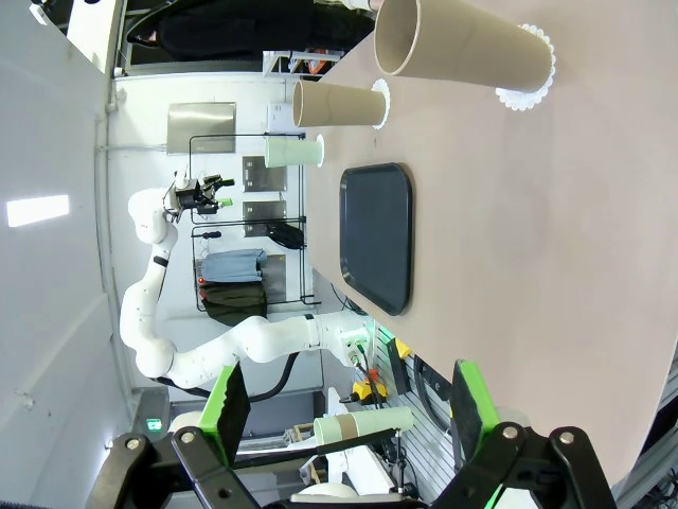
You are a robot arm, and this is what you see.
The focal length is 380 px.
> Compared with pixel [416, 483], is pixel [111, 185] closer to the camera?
no
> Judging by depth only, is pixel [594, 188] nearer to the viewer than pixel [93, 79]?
yes
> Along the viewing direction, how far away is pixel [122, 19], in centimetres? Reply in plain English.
In this image, the depth of pixel [122, 19] is roughly 329 centimetres.
